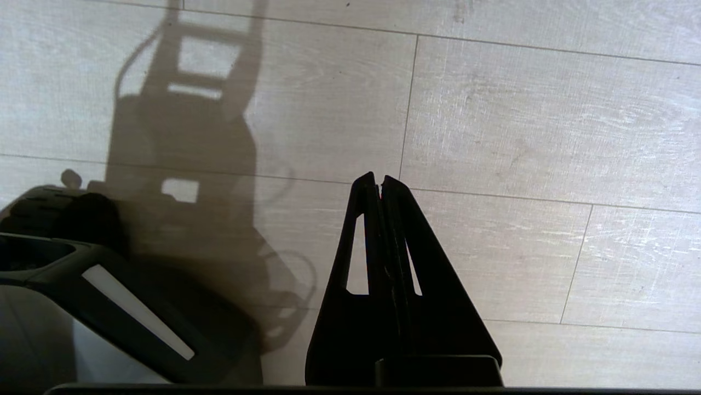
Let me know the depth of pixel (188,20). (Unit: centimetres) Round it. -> 43 centimetres
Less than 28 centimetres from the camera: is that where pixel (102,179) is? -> No
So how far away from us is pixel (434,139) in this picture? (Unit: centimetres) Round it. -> 48 centimetres
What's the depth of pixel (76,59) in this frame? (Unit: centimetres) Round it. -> 44 centimetres
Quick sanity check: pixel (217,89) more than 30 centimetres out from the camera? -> Yes
